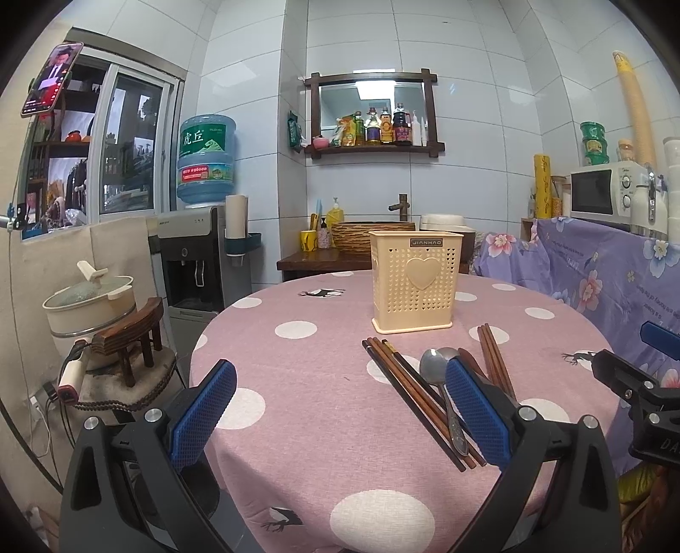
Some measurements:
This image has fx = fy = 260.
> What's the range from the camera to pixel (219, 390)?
~8.9 cm
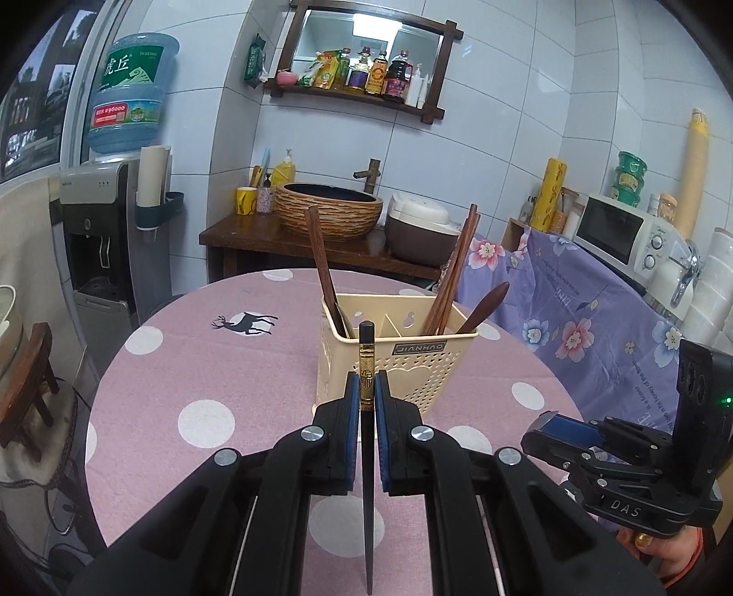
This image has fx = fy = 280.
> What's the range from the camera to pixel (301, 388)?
~35.2 cm
